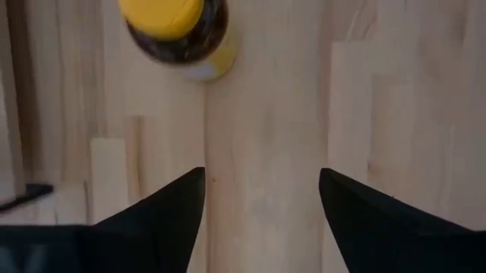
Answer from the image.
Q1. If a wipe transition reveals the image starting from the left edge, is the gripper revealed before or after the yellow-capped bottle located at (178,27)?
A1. after

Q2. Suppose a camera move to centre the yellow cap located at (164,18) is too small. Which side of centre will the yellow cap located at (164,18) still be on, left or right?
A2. left

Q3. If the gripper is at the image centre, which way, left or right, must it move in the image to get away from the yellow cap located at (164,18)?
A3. right

